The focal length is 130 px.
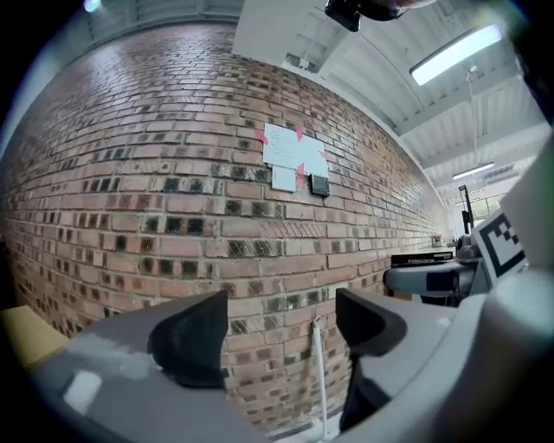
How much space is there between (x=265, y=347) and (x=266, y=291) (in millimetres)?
202

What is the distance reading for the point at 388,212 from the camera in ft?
2.364

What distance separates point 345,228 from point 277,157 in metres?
0.408

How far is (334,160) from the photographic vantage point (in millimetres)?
586

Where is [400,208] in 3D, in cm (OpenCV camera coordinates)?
(92.5, -13.5, 82.2)

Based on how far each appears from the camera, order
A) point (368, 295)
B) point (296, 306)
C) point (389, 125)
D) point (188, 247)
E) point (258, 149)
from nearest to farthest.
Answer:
1. point (368, 295)
2. point (188, 247)
3. point (296, 306)
4. point (258, 149)
5. point (389, 125)

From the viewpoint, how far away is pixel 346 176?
60.0 centimetres

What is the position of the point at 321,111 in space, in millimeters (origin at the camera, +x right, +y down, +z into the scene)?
(242, -714, 641)

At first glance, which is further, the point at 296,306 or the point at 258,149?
the point at 258,149

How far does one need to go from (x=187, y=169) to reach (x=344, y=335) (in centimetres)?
49.9

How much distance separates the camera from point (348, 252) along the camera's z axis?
520mm

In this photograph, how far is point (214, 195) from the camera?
1.184ft

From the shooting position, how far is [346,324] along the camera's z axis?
65 mm

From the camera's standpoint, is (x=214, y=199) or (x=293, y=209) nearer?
(x=214, y=199)

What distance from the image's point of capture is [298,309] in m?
0.399

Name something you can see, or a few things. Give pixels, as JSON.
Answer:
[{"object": "handle", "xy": [319, 371]}]

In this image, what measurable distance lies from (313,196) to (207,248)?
0.408 m

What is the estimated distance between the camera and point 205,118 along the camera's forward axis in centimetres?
37.6
